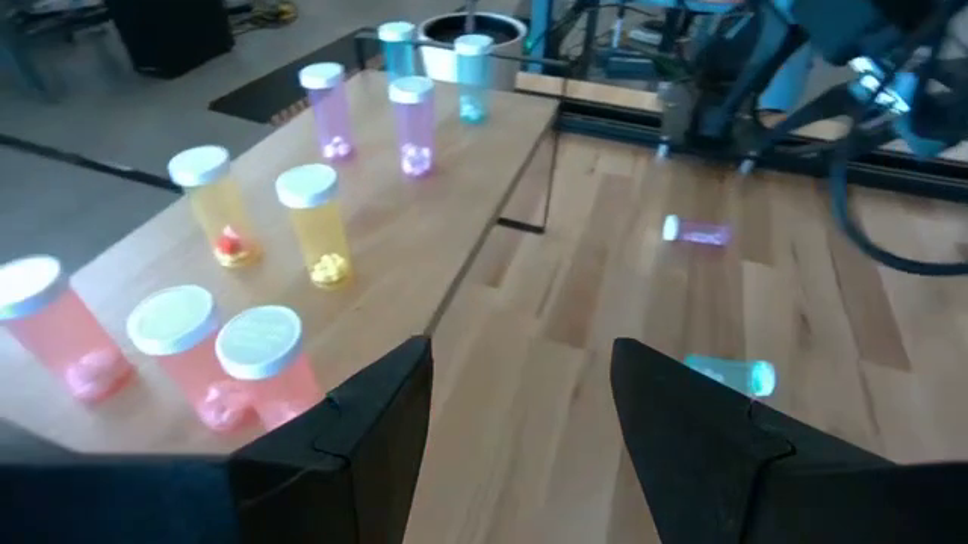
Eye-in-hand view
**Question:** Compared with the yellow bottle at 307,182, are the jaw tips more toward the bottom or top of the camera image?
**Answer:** Bottom

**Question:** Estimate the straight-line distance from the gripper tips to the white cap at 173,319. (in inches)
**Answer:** 5.0 in

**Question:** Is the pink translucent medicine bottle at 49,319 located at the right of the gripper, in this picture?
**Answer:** No

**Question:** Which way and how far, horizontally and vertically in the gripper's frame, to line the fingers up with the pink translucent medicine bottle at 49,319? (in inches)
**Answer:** Left: 6.7 in, then down: 0.8 in

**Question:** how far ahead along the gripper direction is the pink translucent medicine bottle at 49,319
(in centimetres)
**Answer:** 6.5 cm

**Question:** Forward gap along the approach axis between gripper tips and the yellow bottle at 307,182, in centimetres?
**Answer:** 12.7 cm

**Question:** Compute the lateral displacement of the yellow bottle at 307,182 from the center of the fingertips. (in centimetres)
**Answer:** Left: 9.2 cm

